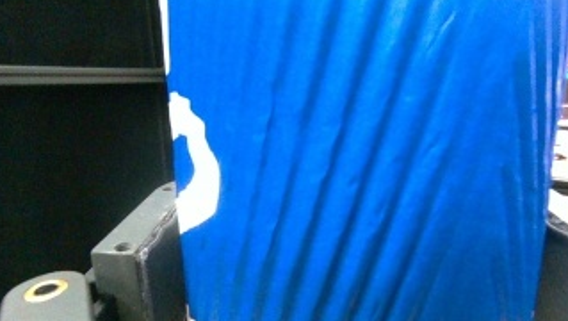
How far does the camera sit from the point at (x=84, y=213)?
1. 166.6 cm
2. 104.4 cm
2
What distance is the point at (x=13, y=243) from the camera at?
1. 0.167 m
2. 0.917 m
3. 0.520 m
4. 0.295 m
2
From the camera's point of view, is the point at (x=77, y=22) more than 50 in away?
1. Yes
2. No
2
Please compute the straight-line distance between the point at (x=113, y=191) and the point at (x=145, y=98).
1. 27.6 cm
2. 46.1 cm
1
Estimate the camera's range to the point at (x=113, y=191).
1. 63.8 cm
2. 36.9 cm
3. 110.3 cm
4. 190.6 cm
3
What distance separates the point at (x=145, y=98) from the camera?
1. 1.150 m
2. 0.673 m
1
